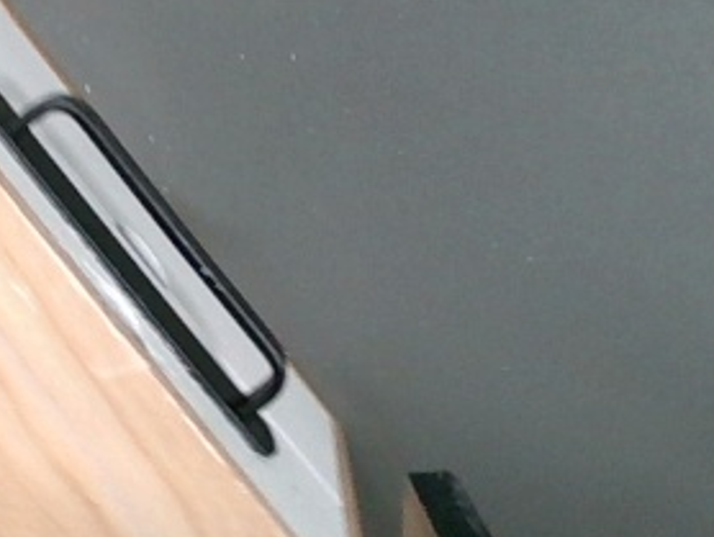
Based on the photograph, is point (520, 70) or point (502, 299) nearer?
point (520, 70)

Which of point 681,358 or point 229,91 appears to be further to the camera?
point 681,358

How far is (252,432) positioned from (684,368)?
0.31 m

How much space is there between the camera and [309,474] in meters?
0.50

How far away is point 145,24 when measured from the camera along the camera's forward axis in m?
0.55

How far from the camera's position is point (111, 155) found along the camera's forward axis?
41.7cm

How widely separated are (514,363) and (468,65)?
7.12 inches

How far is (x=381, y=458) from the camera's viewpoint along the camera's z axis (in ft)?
2.09

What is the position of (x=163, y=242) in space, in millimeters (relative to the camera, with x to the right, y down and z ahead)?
(-89, -12, 450)

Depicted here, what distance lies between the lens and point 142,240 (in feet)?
1.46

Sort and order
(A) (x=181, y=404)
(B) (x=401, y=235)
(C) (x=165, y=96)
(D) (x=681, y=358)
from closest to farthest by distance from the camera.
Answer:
(A) (x=181, y=404), (C) (x=165, y=96), (B) (x=401, y=235), (D) (x=681, y=358)

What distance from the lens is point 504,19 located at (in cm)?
56.7

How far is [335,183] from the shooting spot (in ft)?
1.92

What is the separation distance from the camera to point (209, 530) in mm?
406

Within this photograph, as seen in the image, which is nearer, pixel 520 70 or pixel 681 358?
pixel 520 70

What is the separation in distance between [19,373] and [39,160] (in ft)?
0.29

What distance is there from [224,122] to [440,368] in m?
0.20

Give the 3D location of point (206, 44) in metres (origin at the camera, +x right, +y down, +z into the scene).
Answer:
(-0.085, -0.127, 0.553)

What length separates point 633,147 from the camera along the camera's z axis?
1.955 feet

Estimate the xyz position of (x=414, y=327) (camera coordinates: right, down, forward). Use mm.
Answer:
(32, 34, 614)

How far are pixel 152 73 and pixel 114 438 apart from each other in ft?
0.80

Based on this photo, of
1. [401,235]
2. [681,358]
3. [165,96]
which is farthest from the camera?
[681,358]

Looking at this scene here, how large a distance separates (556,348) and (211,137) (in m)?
0.24
